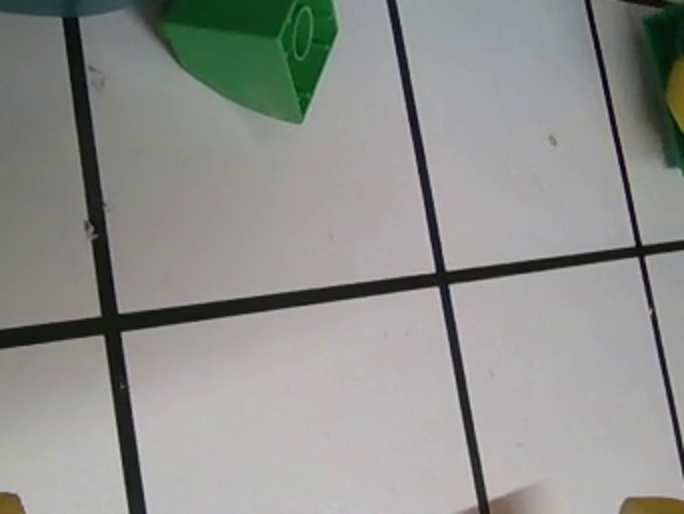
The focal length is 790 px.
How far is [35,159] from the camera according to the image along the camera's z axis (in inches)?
6.55

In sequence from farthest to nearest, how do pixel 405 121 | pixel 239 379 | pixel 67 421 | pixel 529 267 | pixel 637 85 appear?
pixel 637 85, pixel 529 267, pixel 405 121, pixel 239 379, pixel 67 421

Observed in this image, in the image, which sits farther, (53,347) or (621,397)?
(621,397)

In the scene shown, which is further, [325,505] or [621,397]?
[621,397]

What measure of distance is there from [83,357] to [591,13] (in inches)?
9.01

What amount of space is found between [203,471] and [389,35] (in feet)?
0.444

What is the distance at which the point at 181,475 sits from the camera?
17.4 centimetres

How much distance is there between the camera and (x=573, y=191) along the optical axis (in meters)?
0.274

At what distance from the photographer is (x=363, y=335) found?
0.690 feet

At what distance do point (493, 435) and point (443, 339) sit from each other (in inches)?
1.27

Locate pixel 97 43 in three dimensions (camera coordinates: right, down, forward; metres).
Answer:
(-0.056, -0.049, 0.179)

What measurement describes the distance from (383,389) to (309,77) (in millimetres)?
83

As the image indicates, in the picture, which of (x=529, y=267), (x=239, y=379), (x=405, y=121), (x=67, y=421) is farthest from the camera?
(x=529, y=267)

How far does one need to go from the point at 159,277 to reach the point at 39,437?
0.043m

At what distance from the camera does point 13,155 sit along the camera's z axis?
0.164 meters

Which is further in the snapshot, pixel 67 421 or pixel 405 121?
pixel 405 121

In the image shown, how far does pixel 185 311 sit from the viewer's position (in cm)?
18.1

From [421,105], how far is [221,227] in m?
0.080

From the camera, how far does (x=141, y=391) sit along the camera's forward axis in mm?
172

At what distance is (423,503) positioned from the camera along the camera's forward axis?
0.697 feet

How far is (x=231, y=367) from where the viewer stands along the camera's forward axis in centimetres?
18.6

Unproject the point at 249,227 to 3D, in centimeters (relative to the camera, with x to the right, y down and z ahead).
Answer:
(-2.3, -0.7, 19.5)

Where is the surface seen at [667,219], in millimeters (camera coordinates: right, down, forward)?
(123, -14, 305)
